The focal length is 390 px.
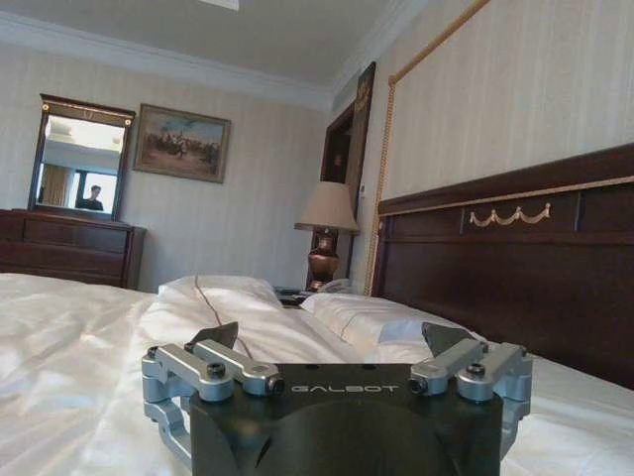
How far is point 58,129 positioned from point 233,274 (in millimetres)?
1932

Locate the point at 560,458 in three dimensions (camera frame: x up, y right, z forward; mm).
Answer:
(-270, 306, 472)

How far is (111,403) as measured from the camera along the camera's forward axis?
56.1 centimetres

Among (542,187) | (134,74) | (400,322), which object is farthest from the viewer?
(134,74)

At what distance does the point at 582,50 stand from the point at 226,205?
9.876 ft

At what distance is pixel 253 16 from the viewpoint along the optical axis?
2.812m

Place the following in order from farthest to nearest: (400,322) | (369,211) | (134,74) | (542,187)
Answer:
(134,74)
(369,211)
(400,322)
(542,187)

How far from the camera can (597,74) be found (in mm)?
1022

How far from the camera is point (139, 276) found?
3421 millimetres

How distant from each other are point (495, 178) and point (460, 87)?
0.599 m

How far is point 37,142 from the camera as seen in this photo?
10.675ft

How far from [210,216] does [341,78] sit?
68.33 inches

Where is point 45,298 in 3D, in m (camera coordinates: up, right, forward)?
(-0.175, -0.782, 1.129)

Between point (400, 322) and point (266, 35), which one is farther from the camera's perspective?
point (266, 35)

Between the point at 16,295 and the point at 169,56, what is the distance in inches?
118.46

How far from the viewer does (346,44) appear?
3014 millimetres

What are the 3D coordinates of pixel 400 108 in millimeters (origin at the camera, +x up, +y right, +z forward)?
(752, 511, 2220)

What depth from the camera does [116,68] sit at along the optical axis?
3.416 metres

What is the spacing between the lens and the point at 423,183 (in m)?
1.849

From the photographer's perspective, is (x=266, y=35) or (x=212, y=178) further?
(x=212, y=178)

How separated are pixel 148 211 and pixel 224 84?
1.380 meters

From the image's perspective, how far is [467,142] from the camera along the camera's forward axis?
1553 mm
